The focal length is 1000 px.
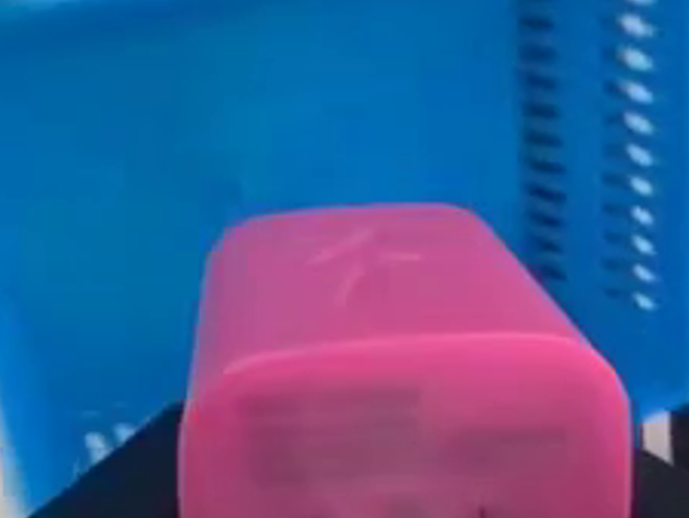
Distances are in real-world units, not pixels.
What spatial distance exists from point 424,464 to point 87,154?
157mm

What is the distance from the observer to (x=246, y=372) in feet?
0.23

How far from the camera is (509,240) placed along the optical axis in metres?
0.26

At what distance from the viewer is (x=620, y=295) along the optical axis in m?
0.23

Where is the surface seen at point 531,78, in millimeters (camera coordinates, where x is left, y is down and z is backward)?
(-45, -44, -246)

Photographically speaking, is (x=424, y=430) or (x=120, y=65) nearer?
(x=424, y=430)

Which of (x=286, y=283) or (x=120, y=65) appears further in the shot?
(x=120, y=65)

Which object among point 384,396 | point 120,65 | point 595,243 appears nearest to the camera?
point 384,396

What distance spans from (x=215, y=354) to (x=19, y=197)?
0.486ft

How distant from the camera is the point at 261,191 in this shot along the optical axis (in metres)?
0.23

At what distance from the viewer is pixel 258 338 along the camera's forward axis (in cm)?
7.3

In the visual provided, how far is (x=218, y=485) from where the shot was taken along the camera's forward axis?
0.07 m

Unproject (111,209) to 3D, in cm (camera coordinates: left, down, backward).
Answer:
(5.2, -1.1, -21.7)

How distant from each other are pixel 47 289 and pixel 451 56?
0.11 metres

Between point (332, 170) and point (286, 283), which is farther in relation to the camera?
point (332, 170)

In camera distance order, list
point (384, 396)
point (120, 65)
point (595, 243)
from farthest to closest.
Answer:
point (595, 243) > point (120, 65) > point (384, 396)

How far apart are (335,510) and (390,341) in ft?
0.04

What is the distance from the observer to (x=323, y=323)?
0.244 feet

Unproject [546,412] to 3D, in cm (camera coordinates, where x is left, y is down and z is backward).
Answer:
(-1.4, 1.1, -7.3)

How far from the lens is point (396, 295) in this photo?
80mm

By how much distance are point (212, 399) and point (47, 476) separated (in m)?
0.12

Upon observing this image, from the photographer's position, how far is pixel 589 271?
0.24 meters

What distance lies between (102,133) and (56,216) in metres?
0.02
